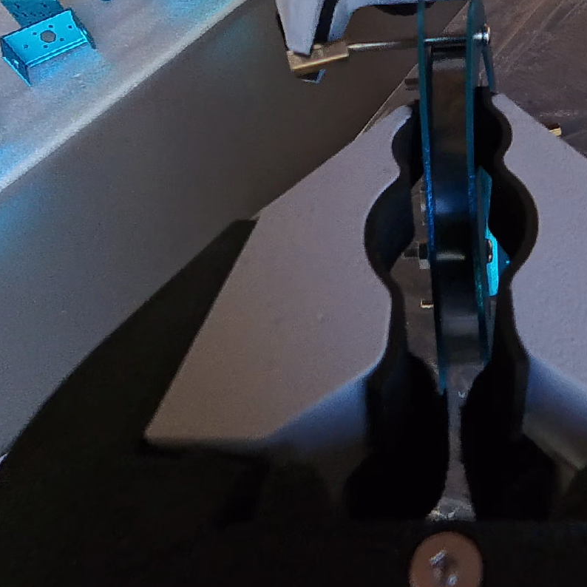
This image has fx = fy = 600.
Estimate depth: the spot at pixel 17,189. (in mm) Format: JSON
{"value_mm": 355}
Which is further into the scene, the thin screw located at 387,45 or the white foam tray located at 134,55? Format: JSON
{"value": "white foam tray"}
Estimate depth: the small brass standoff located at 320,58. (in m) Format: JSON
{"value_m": 0.148}
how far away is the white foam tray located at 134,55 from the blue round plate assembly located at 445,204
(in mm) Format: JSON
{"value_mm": 321}
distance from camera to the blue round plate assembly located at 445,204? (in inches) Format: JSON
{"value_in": 4.7}
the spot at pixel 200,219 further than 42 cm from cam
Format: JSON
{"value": false}
